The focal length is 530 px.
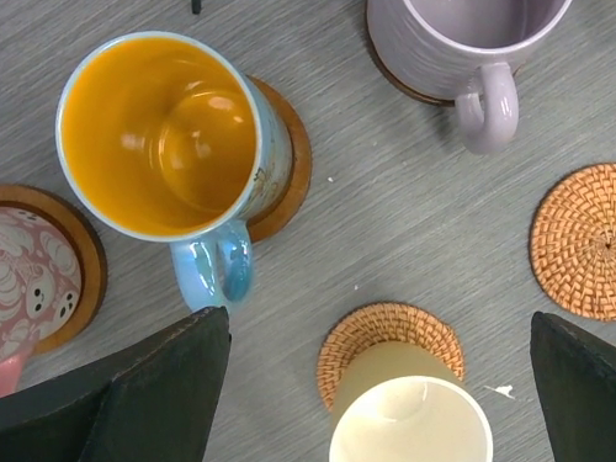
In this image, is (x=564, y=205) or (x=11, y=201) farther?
(x=11, y=201)

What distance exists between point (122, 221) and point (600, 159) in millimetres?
292

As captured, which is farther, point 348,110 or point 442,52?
point 348,110

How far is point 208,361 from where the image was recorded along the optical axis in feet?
0.447

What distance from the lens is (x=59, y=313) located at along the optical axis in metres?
0.333

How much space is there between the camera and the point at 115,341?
371mm

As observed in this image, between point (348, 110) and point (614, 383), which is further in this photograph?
point (348, 110)

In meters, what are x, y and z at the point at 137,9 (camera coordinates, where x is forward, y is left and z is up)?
(0.350, 0.103, 0.136)

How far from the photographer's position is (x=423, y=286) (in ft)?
1.154

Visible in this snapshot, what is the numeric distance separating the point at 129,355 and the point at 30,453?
38 mm

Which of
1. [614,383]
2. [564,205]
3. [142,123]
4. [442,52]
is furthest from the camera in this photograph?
[564,205]

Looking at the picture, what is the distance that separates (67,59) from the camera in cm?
35.7

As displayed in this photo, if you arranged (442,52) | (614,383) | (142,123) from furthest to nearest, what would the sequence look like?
1. (142,123)
2. (442,52)
3. (614,383)

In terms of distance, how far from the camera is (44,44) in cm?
35.7

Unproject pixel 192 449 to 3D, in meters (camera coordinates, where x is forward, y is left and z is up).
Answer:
(0.125, 0.026, -0.050)

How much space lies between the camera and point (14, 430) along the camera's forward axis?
69mm

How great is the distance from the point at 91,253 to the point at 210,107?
0.388ft

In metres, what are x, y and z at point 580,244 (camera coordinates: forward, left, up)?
(0.335, -0.183, -0.009)

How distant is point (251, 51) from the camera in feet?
1.138

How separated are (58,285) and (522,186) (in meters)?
0.291

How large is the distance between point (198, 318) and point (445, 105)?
9.94 inches

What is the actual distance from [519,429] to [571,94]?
234mm

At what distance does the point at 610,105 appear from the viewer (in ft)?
1.084
